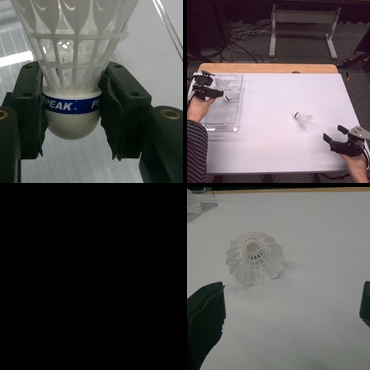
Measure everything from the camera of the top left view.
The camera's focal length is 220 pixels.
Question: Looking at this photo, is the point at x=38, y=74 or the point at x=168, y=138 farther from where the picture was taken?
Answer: the point at x=38, y=74

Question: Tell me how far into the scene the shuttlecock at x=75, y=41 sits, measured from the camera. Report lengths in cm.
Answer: 7.5cm

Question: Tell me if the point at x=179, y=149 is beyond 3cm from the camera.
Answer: yes

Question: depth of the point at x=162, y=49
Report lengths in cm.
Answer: 23.7cm

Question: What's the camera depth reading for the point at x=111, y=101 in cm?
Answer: 9.0cm

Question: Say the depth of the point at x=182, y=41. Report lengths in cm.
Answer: 24.6cm

